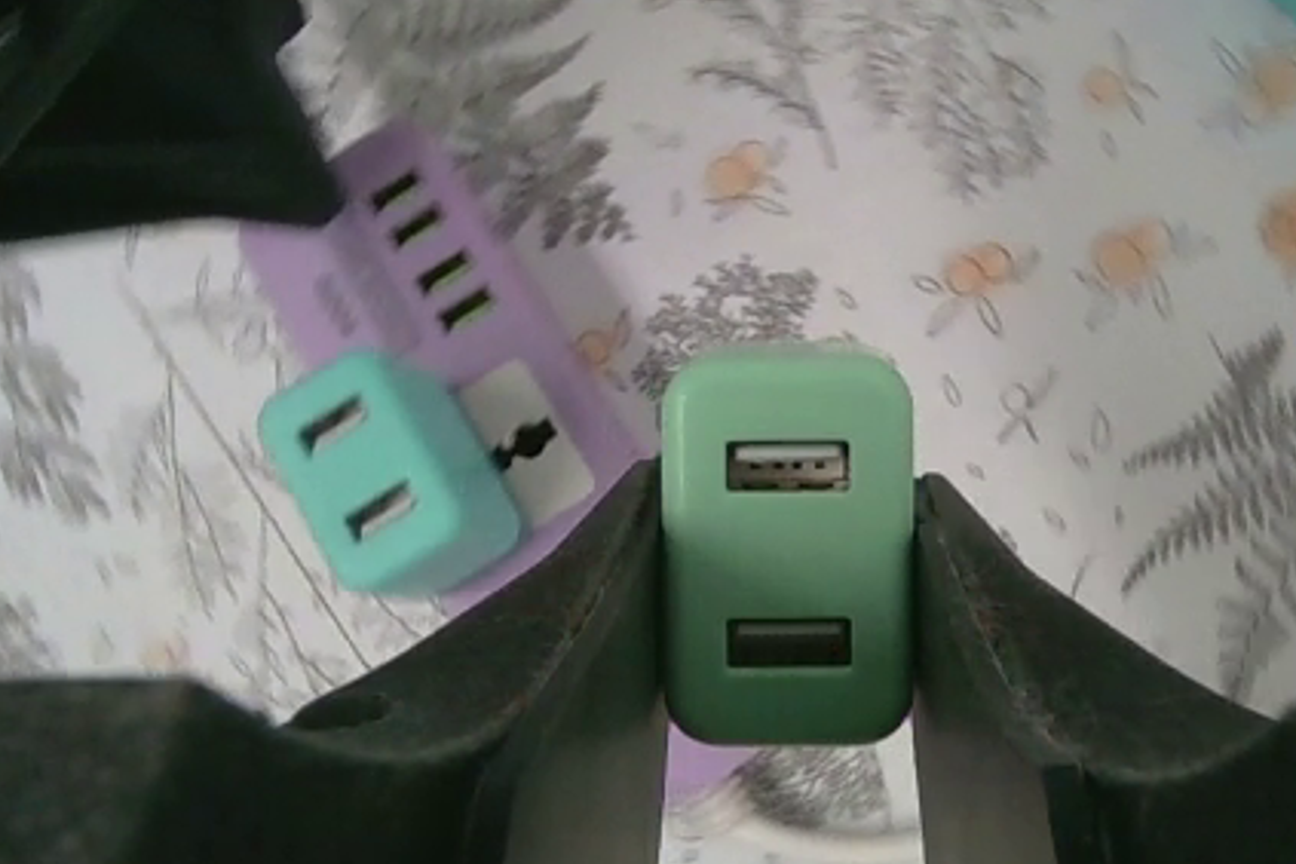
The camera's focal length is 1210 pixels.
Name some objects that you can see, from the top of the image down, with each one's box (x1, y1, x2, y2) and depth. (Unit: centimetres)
- purple plastic tray: [242, 123, 751, 797], 26.2 cm
- teal plastic block: [257, 352, 524, 597], 21.0 cm

